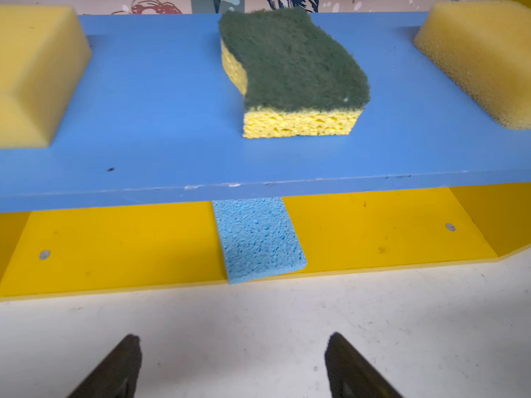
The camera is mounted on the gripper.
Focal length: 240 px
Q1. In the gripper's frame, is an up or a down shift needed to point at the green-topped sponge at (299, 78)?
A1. up

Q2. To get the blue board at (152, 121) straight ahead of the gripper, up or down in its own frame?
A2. up

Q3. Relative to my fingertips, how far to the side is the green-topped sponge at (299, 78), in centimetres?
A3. 4cm right

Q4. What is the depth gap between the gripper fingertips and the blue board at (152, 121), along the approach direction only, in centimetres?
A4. 9cm

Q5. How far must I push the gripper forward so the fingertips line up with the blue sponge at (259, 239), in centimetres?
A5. 13cm

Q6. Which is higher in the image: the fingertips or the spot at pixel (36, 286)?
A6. the spot at pixel (36, 286)

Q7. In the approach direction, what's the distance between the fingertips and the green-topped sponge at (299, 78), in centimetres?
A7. 8cm

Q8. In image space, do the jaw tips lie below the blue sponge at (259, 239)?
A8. yes

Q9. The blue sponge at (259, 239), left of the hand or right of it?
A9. right

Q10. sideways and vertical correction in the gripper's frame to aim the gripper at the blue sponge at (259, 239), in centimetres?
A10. 3cm right and 4cm down

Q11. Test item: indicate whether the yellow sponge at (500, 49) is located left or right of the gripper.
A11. right

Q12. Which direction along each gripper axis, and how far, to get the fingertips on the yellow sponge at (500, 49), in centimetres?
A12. 16cm right, 10cm up and 11cm forward

